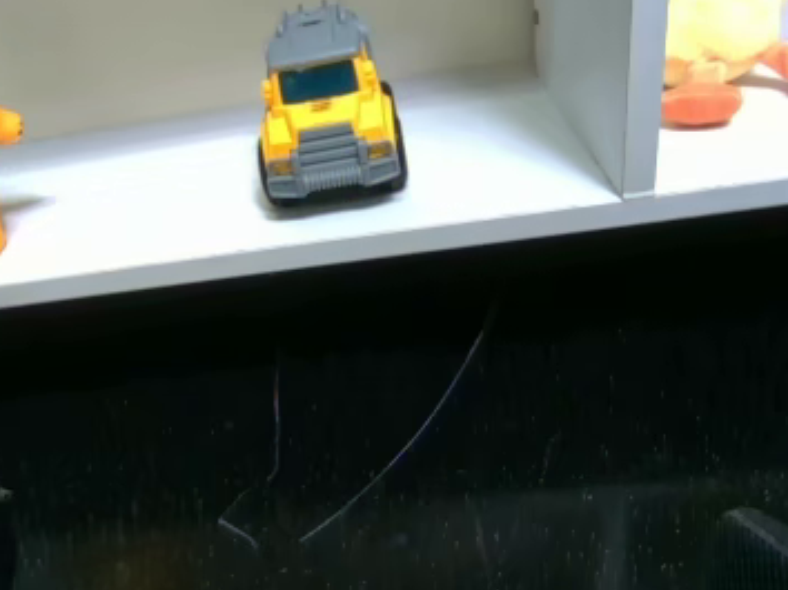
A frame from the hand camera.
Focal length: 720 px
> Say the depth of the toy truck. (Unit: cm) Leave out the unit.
29.1
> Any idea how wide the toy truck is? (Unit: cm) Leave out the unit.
5.5
